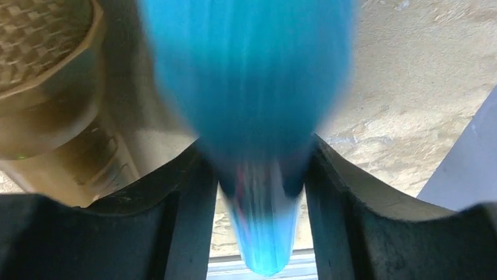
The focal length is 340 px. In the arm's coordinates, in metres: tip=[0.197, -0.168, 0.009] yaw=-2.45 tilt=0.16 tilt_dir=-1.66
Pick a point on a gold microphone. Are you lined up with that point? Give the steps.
Gold microphone: at (16, 111)
Spot straight below the gripper: (259, 157)
Offset right in the picture ≈ -0.053 m
Offset up in the picture ≈ 0.070 m
Picture right, in the arm's axes = (cos(yaw), sin(yaw)) = (cos(-2.45), sin(-2.45)) = (-0.770, -0.638)
Picture up, in the arm's axes = (-sin(yaw), cos(yaw)) = (0.638, -0.770)
Move = offset right * picture right + offset up * picture up = -0.053 * (-0.770, -0.638) + 0.070 * (0.638, -0.770) = (0.085, -0.020) m
New position = tip + move = (0.197, -0.168) + (0.085, -0.020) = (0.282, -0.188) m
Length of the move = sqrt(0.085^2 + (-0.020)^2) = 0.087 m
Lined up (within 0.02 m)? 0.087 >= 0.02, so no
